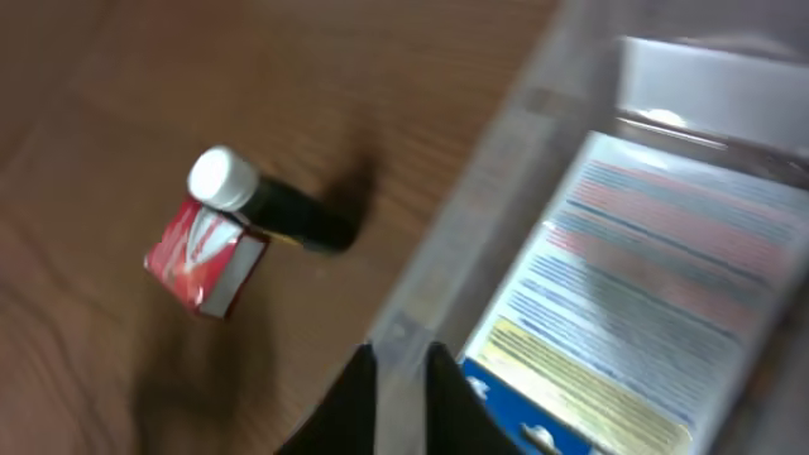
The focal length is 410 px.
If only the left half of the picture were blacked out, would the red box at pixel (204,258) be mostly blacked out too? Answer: yes
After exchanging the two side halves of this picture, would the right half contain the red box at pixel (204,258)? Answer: yes
